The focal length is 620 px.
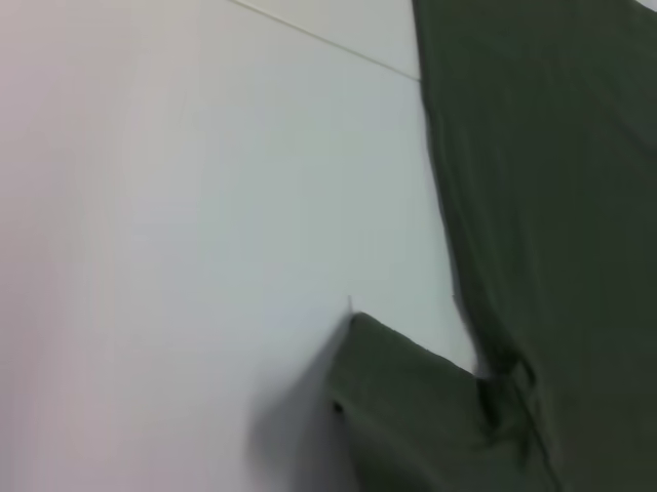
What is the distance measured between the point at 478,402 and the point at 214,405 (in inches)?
5.26

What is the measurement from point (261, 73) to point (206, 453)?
19.9 cm

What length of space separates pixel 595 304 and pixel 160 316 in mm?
261

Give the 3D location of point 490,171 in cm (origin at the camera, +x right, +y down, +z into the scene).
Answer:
(10.5, -4.9, 39.2)

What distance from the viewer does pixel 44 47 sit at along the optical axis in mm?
282

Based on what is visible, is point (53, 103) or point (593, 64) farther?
point (593, 64)

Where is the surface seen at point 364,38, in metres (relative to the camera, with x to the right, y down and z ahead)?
(0.027, -0.133, 0.394)

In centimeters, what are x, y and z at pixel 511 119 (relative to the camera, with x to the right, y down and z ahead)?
(13.0, -9.0, 43.0)

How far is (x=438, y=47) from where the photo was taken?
1.409 feet

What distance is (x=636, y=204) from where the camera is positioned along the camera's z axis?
1.488ft

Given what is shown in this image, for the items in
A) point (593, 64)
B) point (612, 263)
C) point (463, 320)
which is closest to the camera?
point (463, 320)

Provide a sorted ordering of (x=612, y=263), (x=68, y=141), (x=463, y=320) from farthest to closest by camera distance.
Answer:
(x=612, y=263), (x=463, y=320), (x=68, y=141)

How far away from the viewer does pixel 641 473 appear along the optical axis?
0.331m

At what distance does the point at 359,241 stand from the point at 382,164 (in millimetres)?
57

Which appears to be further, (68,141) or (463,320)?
(463,320)

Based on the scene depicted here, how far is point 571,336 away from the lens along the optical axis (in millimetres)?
354

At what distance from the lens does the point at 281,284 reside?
281mm

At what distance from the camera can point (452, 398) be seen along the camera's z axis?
0.975 ft

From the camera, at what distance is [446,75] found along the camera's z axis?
0.418m

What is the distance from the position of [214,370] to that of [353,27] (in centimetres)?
24.3

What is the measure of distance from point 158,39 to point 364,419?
0.210 meters

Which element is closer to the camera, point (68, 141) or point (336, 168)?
point (68, 141)

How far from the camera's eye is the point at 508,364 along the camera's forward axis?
0.323m
